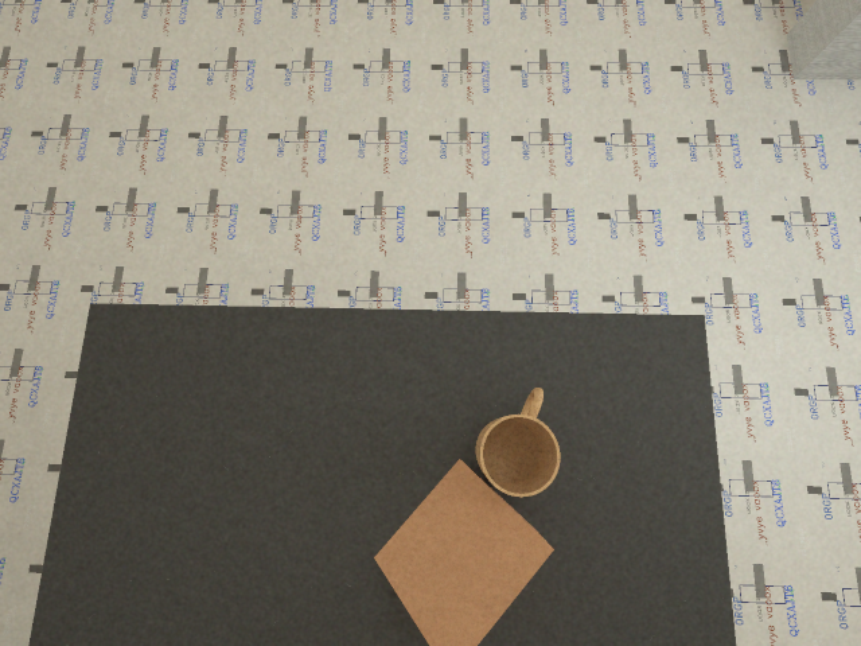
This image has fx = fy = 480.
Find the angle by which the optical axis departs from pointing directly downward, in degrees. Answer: 12 deg
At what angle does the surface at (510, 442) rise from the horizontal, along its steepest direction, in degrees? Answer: 0 deg
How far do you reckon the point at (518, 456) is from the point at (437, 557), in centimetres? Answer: 14 centimetres
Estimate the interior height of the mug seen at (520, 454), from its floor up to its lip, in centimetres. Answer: 8 centimetres
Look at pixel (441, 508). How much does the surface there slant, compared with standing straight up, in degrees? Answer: 49 deg
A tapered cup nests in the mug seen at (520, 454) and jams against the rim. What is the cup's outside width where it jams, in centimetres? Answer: 7 centimetres
